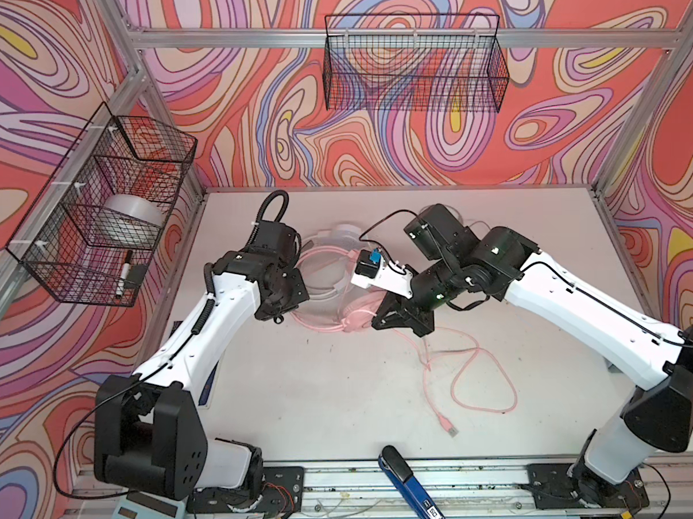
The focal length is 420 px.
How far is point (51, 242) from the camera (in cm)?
67.1
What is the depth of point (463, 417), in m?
0.83
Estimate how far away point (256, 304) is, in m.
0.59
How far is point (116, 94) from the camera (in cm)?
88.7
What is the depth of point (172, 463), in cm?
41.2
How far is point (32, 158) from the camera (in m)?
0.68
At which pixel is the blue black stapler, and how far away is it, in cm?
(425, 506), 69.4 cm
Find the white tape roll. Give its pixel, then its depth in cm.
(122, 218), 70.9 cm
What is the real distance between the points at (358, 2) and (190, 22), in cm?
36.8
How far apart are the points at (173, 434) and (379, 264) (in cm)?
31.6
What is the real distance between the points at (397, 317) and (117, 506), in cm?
56.5
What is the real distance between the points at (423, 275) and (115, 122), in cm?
69.4
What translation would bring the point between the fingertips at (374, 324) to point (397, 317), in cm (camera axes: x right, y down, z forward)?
3.6, -1.4, -1.1
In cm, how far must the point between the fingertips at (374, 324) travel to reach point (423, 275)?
13.7
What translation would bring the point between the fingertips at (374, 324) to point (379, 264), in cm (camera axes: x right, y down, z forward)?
0.9, -10.6, -8.8
